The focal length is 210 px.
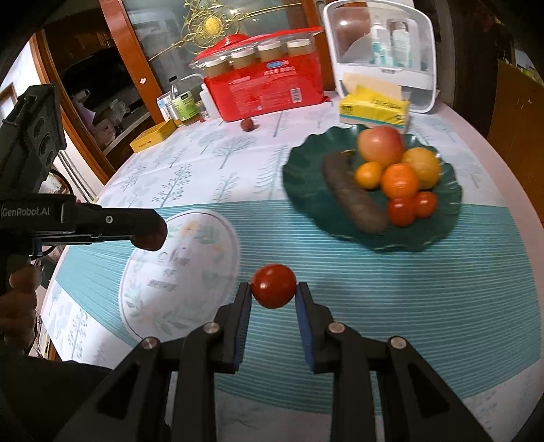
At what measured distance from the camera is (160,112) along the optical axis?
68.9cm

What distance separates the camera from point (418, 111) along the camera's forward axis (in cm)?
34.5

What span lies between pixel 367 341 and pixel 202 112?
757 mm

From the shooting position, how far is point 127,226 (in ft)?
0.359

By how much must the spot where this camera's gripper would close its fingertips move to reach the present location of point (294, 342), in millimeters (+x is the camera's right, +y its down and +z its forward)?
(18, 57, 31)

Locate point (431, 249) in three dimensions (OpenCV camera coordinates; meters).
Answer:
(0.168, 0.017, 0.173)

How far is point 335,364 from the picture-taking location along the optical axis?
0.065 metres

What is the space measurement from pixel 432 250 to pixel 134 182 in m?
0.638

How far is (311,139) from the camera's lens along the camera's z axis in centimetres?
29.7

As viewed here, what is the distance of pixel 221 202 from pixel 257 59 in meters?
0.374

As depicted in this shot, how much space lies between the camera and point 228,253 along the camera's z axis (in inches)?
9.33

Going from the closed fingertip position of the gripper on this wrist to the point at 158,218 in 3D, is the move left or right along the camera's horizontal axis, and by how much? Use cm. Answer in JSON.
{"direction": "left", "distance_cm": 8.2}

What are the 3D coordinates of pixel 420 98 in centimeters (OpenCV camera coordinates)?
(35.5, -32.7, 32.3)

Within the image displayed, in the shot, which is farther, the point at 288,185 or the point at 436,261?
the point at 288,185

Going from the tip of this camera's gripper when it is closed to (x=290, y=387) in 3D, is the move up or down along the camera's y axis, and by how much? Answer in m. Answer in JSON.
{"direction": "down", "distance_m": 0.090}

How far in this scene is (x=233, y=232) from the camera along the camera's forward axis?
254mm

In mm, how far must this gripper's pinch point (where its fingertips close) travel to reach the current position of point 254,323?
71

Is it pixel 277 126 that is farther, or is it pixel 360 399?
pixel 277 126

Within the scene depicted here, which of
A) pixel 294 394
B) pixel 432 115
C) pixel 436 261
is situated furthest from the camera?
pixel 432 115

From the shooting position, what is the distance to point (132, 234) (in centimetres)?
11.7

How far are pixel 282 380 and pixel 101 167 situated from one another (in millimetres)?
1562

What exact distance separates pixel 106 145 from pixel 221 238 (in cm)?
158.0

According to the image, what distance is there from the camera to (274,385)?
140mm

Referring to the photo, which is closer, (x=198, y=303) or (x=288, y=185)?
(x=198, y=303)

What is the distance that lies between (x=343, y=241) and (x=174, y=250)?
0.707 ft

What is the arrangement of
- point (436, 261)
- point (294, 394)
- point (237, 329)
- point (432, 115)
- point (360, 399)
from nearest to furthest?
point (360, 399) → point (237, 329) → point (294, 394) → point (436, 261) → point (432, 115)

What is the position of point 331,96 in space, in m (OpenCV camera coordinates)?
(0.169, -0.395, 0.484)
